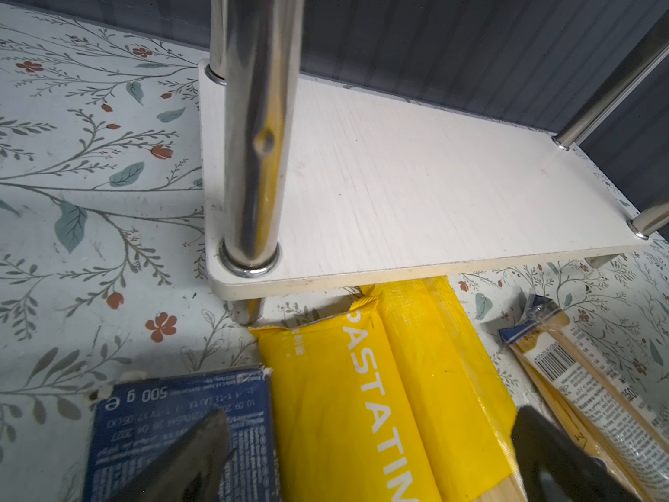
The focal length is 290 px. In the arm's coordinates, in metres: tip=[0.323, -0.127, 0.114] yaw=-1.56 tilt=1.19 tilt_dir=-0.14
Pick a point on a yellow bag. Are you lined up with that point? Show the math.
Yellow bag: pixel (337, 402)
Going straight down, the gripper lands at: (320, 455)
Gap right in the image ~ 0.007 m
Gap up in the image ~ 0.024 m
Image right, in the arm's axes = (cos(yaw), sin(yaw)) = (cos(-1.56), sin(-1.56)) = (0.011, -1.000)
Image up, in the arm's axes = (-sin(yaw), cos(yaw)) = (1.000, 0.011)
Move = gap right * image right + gap up * image up = 0.007 * (0.011, -1.000) + 0.024 * (1.000, 0.011) = (0.024, -0.007) m
Target = tip + move = (0.323, -0.127) + (0.024, -0.007) = (0.347, -0.134) m
Length of the move = sqrt(0.024**2 + (-0.007)**2) = 0.025 m
Lined up (within 0.02 m)? 0.025 >= 0.02, so no
